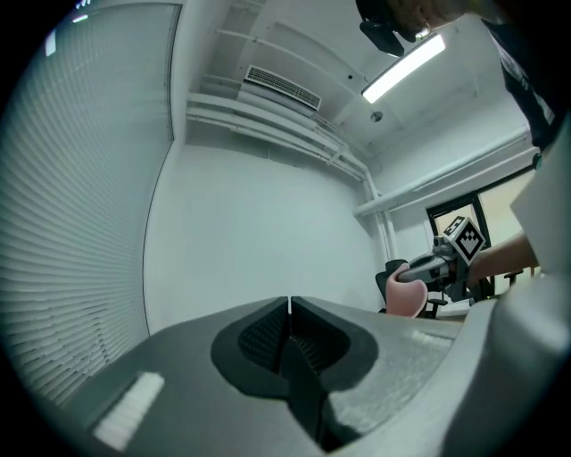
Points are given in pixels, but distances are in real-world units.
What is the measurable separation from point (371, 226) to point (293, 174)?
2.162 m

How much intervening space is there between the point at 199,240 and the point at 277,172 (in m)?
1.467

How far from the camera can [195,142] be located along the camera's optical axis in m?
1.469

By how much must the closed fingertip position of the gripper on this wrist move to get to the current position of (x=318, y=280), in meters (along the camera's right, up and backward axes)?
(0.396, -0.643, -1.605)

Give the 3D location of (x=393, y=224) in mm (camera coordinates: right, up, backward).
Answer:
(2211, 88, -2423)

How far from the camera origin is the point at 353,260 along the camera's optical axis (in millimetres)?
2215

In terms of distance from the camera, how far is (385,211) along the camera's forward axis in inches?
94.39

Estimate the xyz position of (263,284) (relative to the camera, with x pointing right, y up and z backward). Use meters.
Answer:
(-0.256, -0.592, -1.363)

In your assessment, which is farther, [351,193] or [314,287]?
[351,193]

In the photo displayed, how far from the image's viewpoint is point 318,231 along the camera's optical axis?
6.561ft

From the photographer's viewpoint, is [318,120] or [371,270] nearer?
[318,120]

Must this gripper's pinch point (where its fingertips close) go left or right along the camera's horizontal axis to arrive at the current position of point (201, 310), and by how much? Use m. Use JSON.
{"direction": "left", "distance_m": 0.789}

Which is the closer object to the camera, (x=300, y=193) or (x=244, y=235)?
(x=244, y=235)

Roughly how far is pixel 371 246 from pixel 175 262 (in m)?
3.309

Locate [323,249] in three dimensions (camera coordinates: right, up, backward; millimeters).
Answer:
(524, -307, -1937)

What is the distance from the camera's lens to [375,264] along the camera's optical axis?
2.544 metres

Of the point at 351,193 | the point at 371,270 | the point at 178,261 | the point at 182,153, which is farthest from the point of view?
the point at 351,193

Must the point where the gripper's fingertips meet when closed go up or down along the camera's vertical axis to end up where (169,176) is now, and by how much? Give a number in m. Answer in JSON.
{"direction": "up", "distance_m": 0.612}

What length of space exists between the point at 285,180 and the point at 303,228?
2.589 ft

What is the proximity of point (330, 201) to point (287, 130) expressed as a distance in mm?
1404

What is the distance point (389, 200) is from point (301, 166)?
1.730 meters

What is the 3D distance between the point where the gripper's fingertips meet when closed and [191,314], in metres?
1.384

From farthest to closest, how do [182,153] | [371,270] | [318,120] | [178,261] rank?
1. [371,270]
2. [318,120]
3. [182,153]
4. [178,261]

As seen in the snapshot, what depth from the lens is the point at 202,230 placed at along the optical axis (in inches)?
48.53

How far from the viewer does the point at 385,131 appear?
2227 mm

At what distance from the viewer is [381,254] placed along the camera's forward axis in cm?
257.9

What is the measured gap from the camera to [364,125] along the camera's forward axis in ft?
7.086
